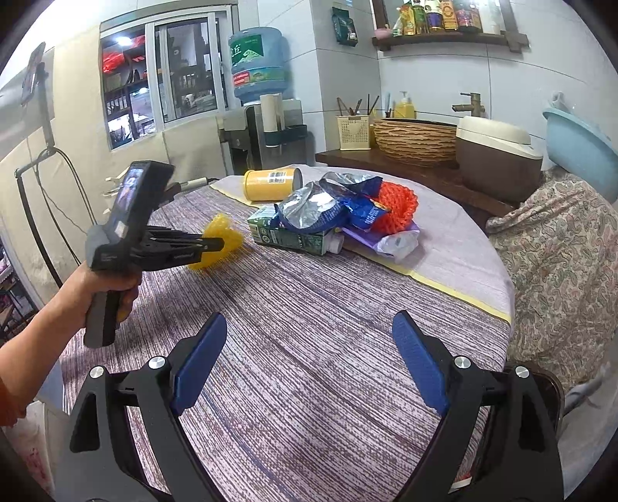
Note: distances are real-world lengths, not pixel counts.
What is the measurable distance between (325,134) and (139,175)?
36.22 inches

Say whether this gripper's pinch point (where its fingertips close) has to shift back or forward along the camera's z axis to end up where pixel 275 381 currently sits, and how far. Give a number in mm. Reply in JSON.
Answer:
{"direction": "forward", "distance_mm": 45}

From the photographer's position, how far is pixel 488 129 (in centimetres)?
36.5

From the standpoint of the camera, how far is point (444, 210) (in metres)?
0.382

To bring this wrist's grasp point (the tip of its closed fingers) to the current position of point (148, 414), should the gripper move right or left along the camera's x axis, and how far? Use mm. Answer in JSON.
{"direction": "left", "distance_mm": 48}

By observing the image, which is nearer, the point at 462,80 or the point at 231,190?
the point at 231,190

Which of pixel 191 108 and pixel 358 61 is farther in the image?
pixel 191 108

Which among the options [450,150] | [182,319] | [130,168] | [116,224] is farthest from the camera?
[450,150]

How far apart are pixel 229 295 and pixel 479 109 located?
990mm

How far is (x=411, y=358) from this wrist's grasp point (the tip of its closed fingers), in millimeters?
61

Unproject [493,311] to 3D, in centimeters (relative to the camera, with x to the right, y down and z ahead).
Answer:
(19.7, 6.7, 19.2)

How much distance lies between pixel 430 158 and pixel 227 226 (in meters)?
0.616

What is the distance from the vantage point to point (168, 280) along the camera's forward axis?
299 mm

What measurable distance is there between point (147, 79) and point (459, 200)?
1.517m

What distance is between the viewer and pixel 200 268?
304 mm

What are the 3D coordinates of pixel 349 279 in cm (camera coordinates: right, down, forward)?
(4.6, 3.4, 27.1)

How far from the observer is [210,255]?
30.4 centimetres

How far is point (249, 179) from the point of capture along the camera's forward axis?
0.461 meters

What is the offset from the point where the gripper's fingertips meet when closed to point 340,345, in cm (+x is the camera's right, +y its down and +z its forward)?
(2.6, 4.9, 6.9)

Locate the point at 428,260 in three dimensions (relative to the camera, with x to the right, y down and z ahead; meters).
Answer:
(0.153, 0.014, 0.279)

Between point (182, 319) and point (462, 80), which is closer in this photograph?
point (182, 319)

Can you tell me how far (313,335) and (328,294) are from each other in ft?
0.185

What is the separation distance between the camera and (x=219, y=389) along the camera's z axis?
16.6 centimetres

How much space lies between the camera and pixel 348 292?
254 mm

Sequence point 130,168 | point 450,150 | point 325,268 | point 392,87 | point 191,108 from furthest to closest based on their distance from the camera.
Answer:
point 191,108, point 392,87, point 450,150, point 325,268, point 130,168

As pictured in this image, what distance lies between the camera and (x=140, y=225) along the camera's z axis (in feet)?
0.570

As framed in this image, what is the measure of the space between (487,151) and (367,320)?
0.474 m
